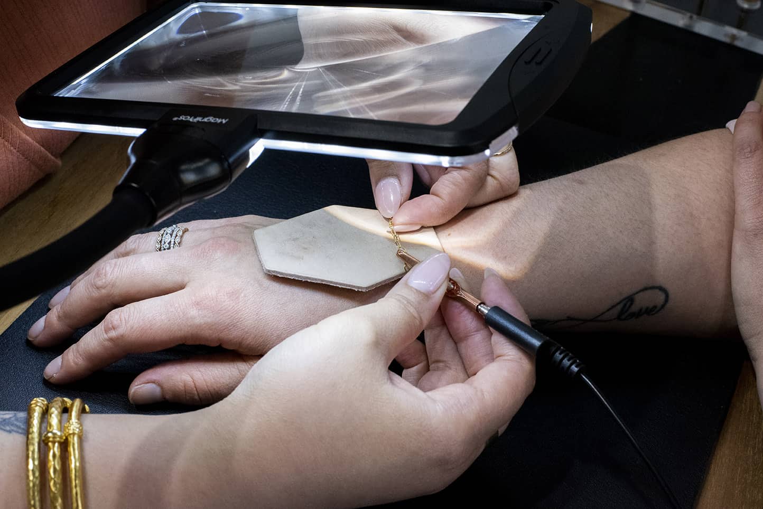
Q1. Roughly how long would you say the led light strip on lamp is?
A. 35.3 cm
B. 18.3 cm
A1. B

Q2. Does the black adjustable lamp joint at 187,158 stretch wider than 7.8 cm?
A. No
B. Yes
A2. A

Q3. Tell me the actual length of the cream leather patch.
A. 5.7 cm
B. 3.5 cm
C. 15.0 cm
D. 9.2 cm
A3. D

Q4. Between the cream leather patch and the led light strip on lamp, what's closest to the camera?
A. the cream leather patch
B. the led light strip on lamp
A4. B

Q5. Range to the black adjustable lamp joint at 187,158?
A. 37.5 cm
B. 64.4 cm
A5. A

